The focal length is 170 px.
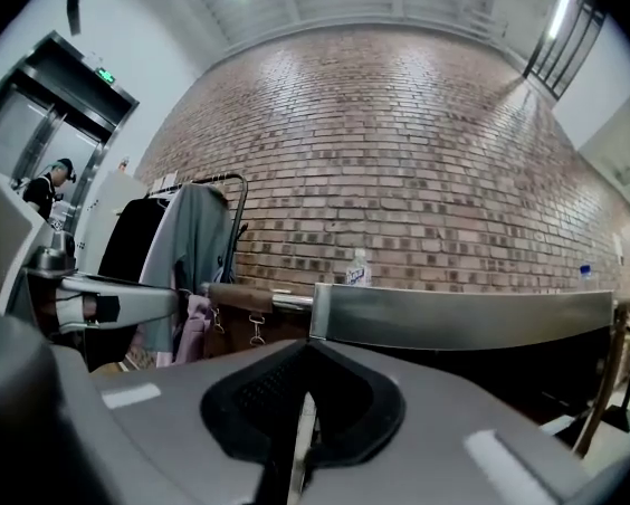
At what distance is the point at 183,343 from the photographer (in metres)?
0.38

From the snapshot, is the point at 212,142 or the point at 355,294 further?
the point at 212,142

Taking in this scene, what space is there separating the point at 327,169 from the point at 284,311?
77.0 centimetres

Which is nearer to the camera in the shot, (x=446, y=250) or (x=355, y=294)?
(x=355, y=294)

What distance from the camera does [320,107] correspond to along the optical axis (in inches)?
37.26

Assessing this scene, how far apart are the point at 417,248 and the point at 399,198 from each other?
24.1 cm

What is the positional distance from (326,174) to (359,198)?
21.2 centimetres

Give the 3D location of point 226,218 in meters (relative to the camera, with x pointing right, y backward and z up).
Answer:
(-0.415, -0.728, 0.161)

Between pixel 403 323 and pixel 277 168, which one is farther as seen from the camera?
pixel 277 168

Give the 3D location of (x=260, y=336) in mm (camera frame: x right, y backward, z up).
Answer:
(-94, -269, -148)

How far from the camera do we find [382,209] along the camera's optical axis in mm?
712

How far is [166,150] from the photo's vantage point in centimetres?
134.6

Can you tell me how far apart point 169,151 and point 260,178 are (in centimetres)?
148.9

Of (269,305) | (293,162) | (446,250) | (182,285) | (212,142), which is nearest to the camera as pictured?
(269,305)

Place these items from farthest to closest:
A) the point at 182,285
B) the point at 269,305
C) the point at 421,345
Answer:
the point at 182,285
the point at 269,305
the point at 421,345

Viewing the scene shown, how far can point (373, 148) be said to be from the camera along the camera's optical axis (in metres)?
0.79

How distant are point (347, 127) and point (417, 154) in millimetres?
422

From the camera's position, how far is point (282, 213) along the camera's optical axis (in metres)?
0.82

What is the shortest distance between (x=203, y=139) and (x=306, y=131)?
3.295 feet

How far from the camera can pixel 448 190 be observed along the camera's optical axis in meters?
0.66

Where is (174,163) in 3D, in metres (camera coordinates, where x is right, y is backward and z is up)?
(-1.317, -1.207, 0.846)

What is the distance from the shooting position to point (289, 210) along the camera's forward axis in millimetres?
811

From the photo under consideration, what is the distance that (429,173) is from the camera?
69.9 cm
